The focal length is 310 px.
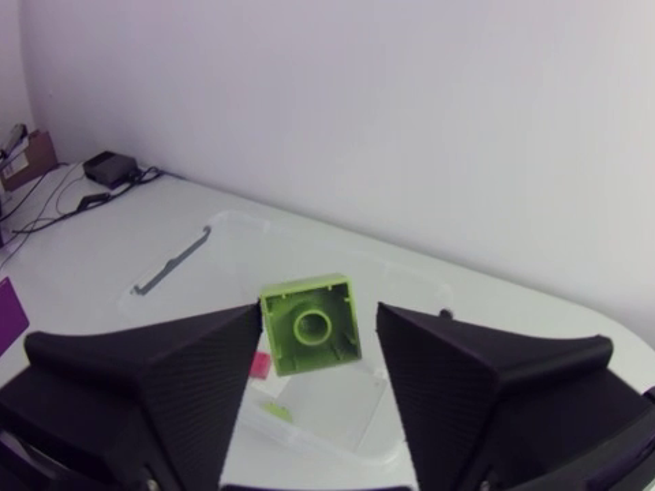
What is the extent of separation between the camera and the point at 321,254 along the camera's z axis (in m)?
0.330

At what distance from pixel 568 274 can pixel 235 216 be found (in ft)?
1.881

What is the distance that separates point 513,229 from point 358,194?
0.961 ft

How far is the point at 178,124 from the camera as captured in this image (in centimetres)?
68.2

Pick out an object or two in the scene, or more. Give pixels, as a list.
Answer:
- lime brick [310,325]

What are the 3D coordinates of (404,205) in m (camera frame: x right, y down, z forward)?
(0.139, -0.072, 0.543)

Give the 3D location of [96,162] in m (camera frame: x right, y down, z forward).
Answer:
(-0.806, -0.277, 0.833)

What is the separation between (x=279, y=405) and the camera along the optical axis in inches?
13.82

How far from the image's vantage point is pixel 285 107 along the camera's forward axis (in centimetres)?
52.8

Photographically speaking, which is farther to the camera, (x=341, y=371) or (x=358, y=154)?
(x=358, y=154)

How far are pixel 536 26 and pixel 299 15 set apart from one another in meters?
0.363

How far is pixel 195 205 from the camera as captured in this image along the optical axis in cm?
70.3

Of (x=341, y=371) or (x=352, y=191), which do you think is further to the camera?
(x=352, y=191)

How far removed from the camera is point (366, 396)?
0.365 meters

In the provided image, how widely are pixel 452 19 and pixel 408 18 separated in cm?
6.3

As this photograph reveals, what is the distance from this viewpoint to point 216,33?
47.9 cm

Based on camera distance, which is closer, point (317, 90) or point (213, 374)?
point (213, 374)

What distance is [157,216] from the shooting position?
0.668m
